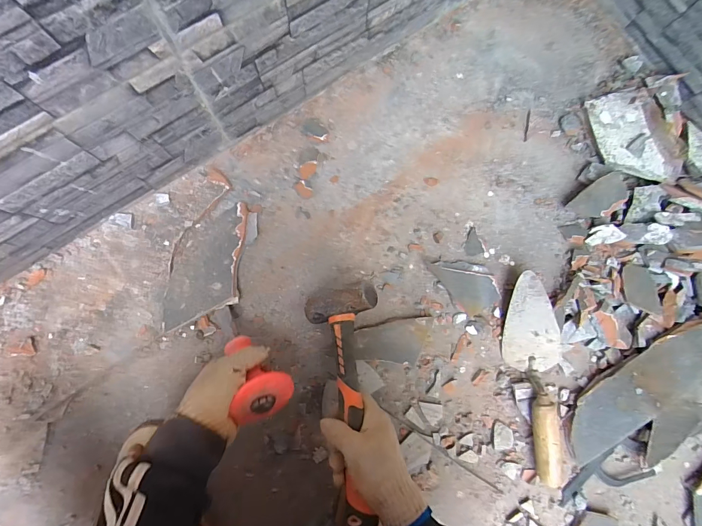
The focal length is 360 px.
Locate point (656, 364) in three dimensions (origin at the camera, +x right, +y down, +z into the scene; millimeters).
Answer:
(447, 149, 520)

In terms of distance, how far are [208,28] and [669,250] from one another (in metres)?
0.671

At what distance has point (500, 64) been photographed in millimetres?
586

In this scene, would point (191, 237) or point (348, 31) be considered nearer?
point (348, 31)

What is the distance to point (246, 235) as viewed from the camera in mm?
527

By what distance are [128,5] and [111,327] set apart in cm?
40.2

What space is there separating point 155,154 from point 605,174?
643 mm

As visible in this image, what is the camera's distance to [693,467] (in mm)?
510

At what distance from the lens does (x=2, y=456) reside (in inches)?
18.81

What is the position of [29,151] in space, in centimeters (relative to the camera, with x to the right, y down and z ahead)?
(-31.4, -10.9, 34.9)

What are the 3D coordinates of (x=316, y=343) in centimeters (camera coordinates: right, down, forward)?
(-5.1, 12.1, 53.2)

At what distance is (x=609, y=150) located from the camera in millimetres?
545

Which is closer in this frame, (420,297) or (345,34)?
(345,34)

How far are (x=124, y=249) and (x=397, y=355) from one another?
1.402ft

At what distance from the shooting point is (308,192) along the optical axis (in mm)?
544

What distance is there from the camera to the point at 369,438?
0.393 meters

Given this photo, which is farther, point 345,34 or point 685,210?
point 685,210

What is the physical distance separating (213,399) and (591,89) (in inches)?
27.91

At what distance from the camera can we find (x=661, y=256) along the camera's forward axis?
0.529m

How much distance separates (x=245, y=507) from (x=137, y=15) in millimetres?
599

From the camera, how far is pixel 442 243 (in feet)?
1.851
